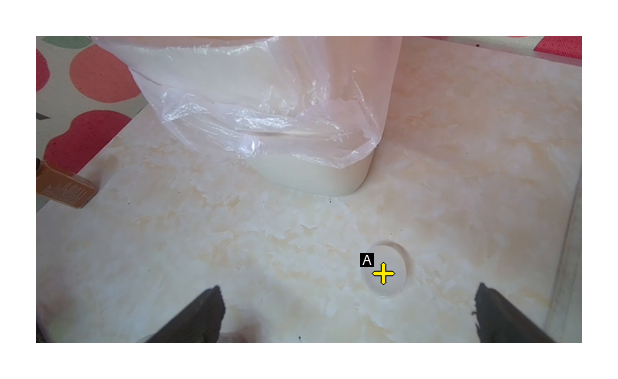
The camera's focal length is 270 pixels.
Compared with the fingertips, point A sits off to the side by 43mm right.
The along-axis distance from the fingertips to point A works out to 171mm.
